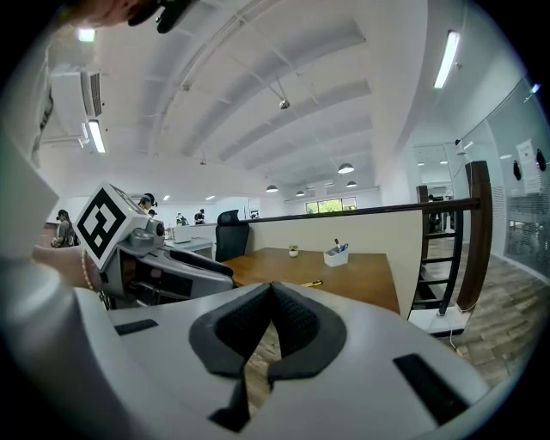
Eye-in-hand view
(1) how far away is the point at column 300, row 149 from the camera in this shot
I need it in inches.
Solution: The point at column 300, row 149 sits about 176.8 in away.
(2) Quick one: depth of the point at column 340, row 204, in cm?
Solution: Its depth is about 578.3 cm.
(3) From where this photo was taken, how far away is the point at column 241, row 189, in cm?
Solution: Estimated at 555.6 cm.
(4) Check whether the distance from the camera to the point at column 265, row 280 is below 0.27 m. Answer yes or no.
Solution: No
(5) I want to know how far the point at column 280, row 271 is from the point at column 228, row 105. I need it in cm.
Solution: Best guess: 347.7 cm.
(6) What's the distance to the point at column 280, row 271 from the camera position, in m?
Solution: 0.678 m.
